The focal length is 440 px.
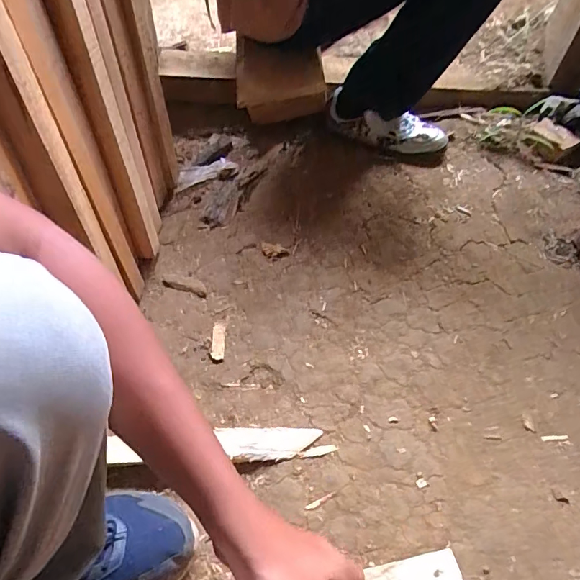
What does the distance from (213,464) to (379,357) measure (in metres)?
0.41

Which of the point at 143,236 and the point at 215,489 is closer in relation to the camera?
the point at 215,489

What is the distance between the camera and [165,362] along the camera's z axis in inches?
12.55

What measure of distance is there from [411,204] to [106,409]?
0.75 meters

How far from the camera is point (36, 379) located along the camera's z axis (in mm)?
164

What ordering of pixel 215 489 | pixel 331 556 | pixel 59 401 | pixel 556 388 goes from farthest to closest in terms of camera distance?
pixel 556 388 > pixel 331 556 > pixel 215 489 > pixel 59 401

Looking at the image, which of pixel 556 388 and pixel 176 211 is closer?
pixel 556 388

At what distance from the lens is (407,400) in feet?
2.07

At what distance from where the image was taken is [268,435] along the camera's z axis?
58.8cm

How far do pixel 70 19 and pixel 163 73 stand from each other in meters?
0.46

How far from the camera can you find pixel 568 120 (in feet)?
3.07

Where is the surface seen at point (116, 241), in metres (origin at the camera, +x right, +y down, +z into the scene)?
(-0.269, -0.076, 0.686)

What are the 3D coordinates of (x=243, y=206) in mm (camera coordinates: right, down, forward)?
(-90, -161, 855)

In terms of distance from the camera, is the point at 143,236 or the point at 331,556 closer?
the point at 331,556

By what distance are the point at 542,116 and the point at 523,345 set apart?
0.56 meters

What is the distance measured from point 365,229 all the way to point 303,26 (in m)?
0.37

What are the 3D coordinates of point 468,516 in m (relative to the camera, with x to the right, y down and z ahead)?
(0.221, 0.280, 0.546)

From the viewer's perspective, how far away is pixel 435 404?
0.63 m

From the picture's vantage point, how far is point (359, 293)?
73.5 centimetres

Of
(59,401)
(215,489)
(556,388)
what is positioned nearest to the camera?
(59,401)

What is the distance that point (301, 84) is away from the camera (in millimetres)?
831

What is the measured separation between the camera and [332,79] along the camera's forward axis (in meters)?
0.92

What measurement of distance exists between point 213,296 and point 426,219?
0.42 metres
